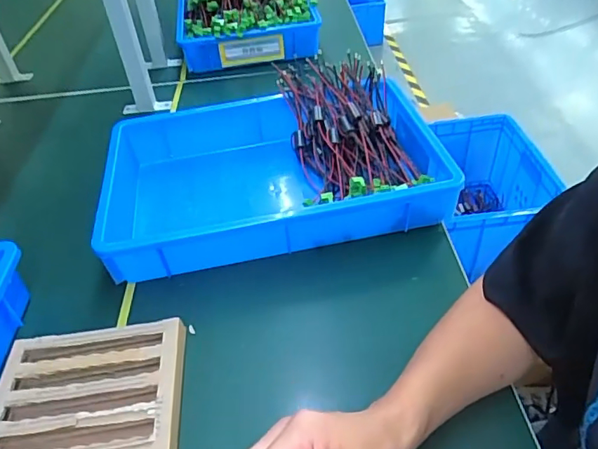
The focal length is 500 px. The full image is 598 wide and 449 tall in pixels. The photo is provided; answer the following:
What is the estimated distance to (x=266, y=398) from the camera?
486 millimetres

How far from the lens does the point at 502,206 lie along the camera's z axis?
1.266 metres

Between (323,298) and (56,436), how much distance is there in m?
0.288

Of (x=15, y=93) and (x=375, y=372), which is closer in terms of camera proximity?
(x=375, y=372)

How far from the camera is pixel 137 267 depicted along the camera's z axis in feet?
1.864

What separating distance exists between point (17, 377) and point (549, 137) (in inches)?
72.44

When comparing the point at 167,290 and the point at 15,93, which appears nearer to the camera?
the point at 167,290

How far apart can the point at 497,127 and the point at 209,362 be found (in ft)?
3.321

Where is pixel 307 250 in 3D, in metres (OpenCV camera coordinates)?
(0.011, 0.031, 0.607)

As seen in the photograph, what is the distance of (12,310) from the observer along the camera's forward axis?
52.8cm

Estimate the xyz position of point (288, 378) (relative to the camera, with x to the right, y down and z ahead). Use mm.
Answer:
(-10, 154, 503)

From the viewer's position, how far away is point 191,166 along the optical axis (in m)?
0.760

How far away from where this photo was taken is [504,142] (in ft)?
4.095

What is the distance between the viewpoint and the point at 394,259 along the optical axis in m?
0.596

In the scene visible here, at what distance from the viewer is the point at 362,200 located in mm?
560

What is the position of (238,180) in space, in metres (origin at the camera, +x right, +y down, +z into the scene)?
(-0.091, -0.067, 0.763)

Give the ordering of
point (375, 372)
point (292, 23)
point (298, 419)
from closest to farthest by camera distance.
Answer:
1. point (298, 419)
2. point (375, 372)
3. point (292, 23)

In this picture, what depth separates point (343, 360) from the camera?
1.692 ft

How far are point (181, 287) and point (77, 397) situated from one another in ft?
0.527

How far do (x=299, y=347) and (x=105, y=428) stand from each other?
0.644 ft

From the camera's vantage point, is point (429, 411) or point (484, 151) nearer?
point (429, 411)

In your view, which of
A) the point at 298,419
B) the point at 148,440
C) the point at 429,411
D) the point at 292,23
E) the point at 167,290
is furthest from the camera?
the point at 292,23

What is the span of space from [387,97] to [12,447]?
0.613 meters
